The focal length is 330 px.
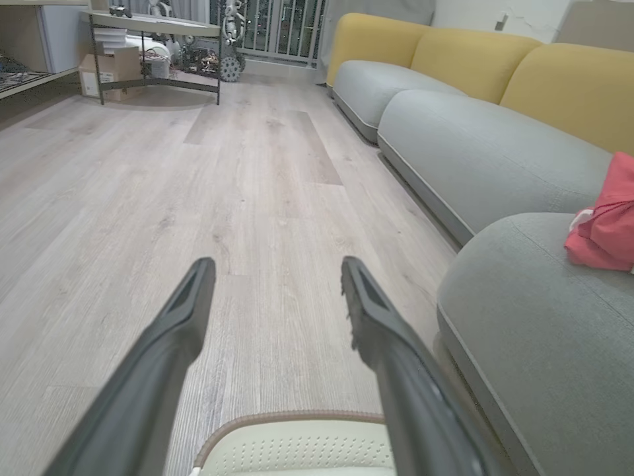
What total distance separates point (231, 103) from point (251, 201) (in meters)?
1.414

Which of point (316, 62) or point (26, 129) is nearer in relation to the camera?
point (26, 129)

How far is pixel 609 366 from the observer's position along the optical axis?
1.313 ft

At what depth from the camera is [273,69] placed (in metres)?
3.465

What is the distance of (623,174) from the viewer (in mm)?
461

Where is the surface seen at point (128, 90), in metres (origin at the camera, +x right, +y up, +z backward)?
(-1.227, 0.965, -1.944)

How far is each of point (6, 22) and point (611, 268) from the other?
7.840 ft

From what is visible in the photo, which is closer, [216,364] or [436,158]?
[216,364]

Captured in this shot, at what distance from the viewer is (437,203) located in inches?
47.67

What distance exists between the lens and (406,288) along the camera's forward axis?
924mm

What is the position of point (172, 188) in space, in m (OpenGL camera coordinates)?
(-0.536, 0.185, -1.140)

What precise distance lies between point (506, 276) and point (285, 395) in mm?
437

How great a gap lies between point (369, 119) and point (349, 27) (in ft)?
4.221

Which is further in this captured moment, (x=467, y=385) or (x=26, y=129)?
(x=26, y=129)

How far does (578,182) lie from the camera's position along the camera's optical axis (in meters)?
0.818

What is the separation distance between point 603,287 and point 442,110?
1.056 m

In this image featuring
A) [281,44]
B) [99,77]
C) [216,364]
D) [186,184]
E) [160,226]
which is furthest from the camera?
[281,44]

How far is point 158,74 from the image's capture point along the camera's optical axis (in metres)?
2.454

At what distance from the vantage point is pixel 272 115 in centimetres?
217.5

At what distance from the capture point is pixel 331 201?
127.7 centimetres

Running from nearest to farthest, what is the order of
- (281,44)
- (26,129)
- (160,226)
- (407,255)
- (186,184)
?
(160,226), (407,255), (186,184), (26,129), (281,44)

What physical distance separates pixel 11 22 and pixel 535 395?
7.820 feet

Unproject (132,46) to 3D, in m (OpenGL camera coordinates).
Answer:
(-1.165, 1.214, -1.870)
